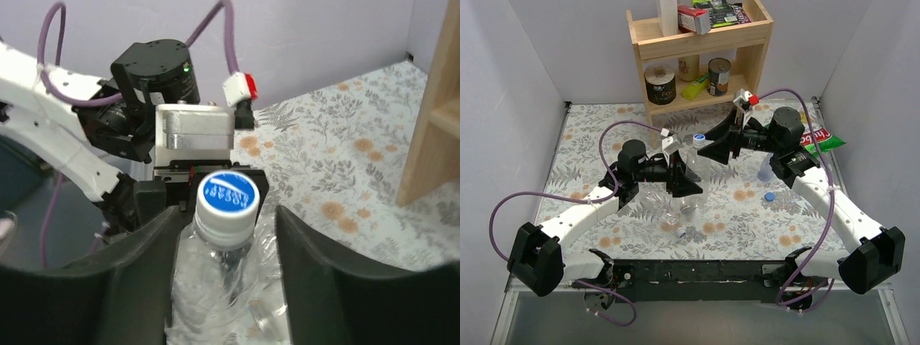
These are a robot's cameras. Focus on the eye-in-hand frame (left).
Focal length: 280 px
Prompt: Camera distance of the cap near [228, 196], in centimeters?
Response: Close to 13.1 cm.

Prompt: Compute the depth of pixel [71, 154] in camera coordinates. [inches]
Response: Somewhere near 18.2 in.

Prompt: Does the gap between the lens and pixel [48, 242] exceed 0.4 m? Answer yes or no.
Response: yes

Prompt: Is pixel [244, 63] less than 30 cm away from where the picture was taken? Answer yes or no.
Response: no

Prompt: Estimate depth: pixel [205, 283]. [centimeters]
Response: I'd estimate 16.2 cm.

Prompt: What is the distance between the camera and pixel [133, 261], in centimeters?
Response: 7.9 cm or so.

